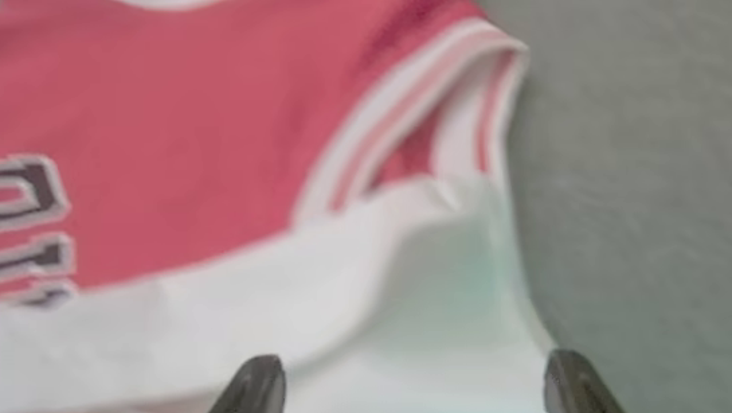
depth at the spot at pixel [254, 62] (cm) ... 22.1
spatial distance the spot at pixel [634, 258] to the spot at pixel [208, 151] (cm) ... 12.3
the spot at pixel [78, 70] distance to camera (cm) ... 22.9
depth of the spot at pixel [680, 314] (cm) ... 15.8
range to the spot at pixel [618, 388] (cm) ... 14.9
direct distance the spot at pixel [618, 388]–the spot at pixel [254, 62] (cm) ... 14.7
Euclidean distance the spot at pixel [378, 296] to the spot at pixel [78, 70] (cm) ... 13.8
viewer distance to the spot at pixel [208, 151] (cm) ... 20.1
